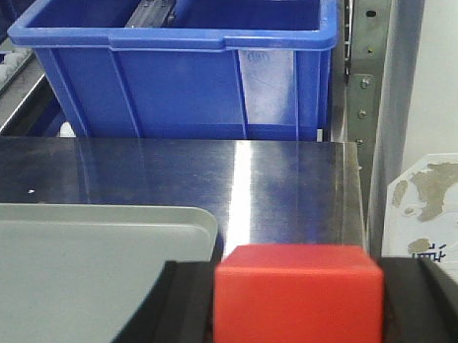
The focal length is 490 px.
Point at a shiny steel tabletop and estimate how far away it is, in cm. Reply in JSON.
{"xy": [276, 176], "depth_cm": 53.4}
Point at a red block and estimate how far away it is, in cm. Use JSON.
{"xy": [298, 310], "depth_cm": 9.2}
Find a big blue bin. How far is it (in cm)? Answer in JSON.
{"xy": [178, 58], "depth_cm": 53.2}
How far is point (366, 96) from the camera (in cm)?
69.9
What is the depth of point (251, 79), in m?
0.549
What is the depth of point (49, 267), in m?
0.428
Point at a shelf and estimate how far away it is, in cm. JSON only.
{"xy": [368, 49], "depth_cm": 66.6}
